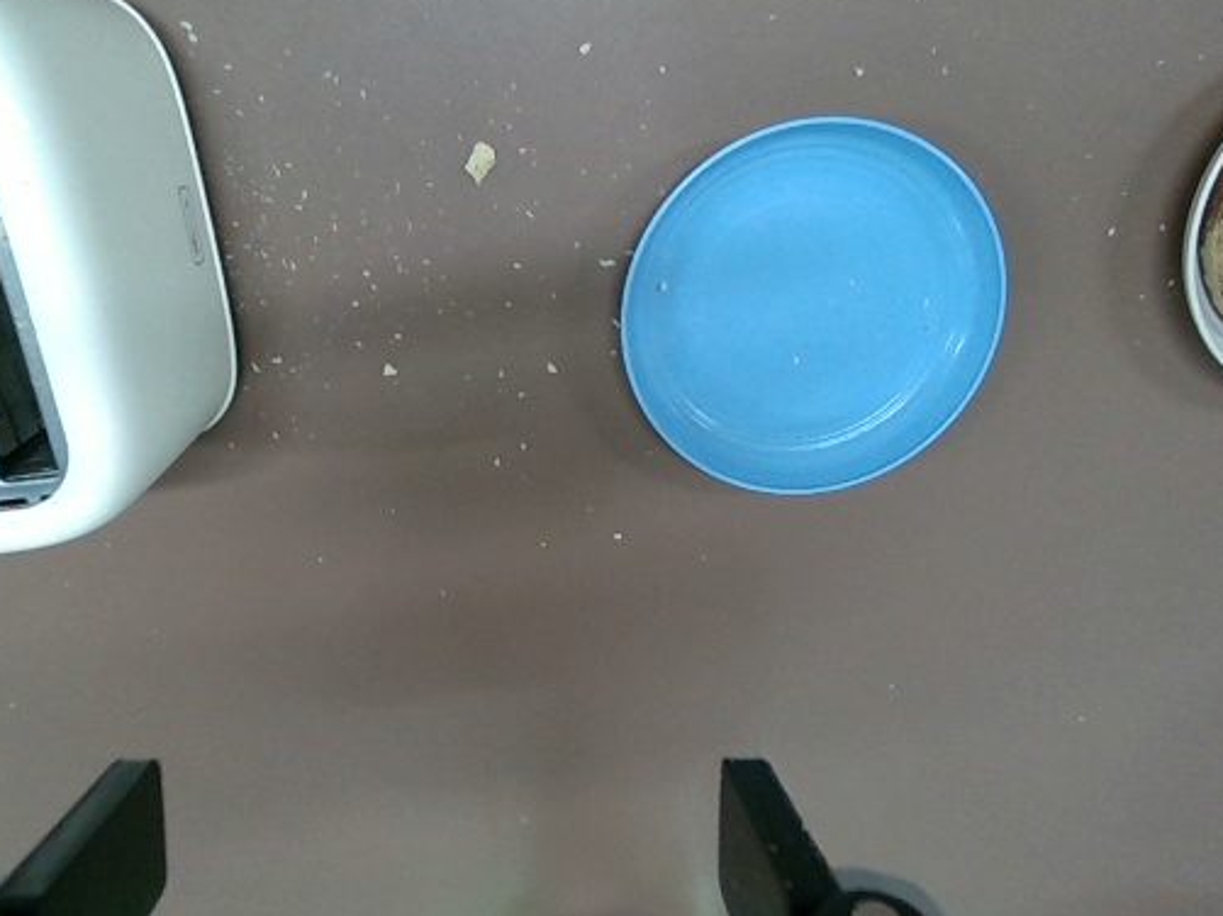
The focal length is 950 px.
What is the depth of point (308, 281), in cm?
50.3
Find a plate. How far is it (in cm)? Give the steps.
Pixel: (814, 303)
Opposite edges: (673, 447), (956, 164)
Size in the image = sqrt((956 - 673)**2 + (447 - 164)**2) = 400 px
Actual size ~ 19.8 cm
Depth = focal length * actual size / size in the image = 950 * 19.8 / 400 = 47.0 cm
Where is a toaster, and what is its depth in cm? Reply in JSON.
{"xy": [1, 118], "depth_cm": 32.4}
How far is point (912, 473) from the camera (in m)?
0.54
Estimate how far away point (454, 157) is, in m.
0.48
